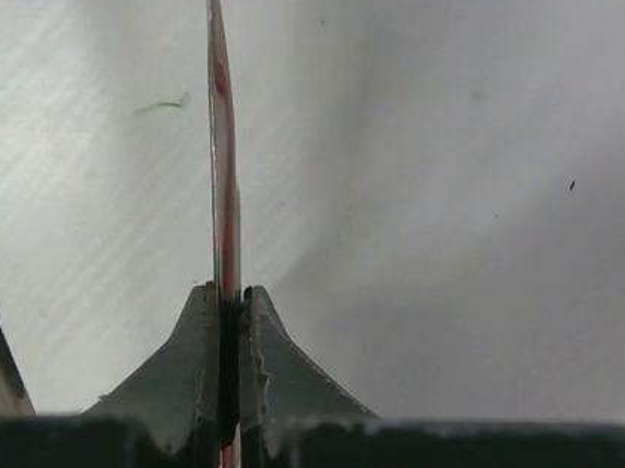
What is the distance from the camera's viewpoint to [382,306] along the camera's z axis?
0.182 metres

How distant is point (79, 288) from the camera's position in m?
0.184

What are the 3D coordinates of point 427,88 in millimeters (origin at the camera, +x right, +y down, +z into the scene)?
(30, -38, 173)

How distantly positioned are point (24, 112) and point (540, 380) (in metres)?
0.162

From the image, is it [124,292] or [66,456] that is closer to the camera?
[66,456]

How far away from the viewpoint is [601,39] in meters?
0.170

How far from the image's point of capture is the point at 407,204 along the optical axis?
17.7 centimetres

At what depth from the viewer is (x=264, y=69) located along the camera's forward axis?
0.173 meters

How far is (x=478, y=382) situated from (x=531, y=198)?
0.171ft

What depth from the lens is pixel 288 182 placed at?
0.177 meters

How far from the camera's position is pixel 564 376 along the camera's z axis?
0.184m

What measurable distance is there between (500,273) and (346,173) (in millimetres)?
49

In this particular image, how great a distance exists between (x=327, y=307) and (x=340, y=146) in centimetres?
4.5

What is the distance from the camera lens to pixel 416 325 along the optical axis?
0.599 feet

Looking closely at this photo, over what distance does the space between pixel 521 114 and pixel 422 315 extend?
59 millimetres

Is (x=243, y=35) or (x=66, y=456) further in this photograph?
(x=243, y=35)

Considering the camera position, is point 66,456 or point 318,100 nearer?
point 66,456

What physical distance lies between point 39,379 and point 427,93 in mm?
140

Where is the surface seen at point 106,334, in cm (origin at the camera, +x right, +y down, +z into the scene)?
(-6.1, 3.0, 18.6)

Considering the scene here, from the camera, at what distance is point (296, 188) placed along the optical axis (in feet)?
0.582

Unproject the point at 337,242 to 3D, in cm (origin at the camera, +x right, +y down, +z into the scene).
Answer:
(0.7, 0.2, 18.0)
